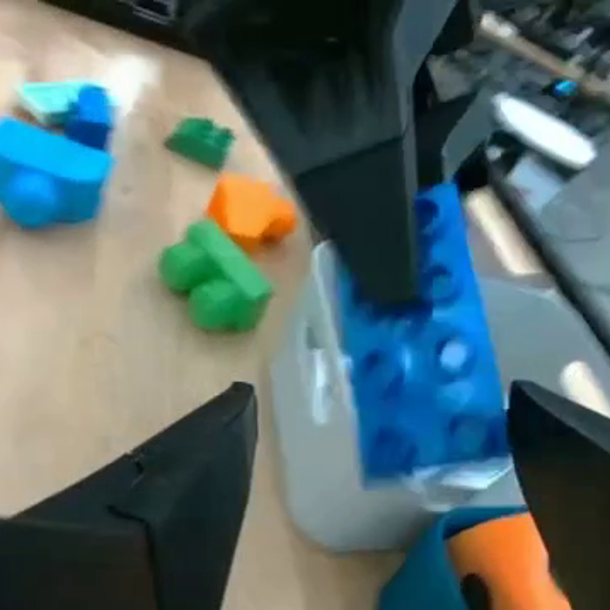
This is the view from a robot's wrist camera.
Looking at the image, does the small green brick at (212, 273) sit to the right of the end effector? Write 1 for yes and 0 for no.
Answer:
0
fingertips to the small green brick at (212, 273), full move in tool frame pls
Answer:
Left by 7.7 cm, then down by 3.5 cm, then forward by 20.7 cm
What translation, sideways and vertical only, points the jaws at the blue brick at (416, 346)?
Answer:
Right by 0.8 cm, then up by 0.8 cm
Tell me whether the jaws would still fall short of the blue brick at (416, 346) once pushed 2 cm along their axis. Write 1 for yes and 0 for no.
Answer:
0
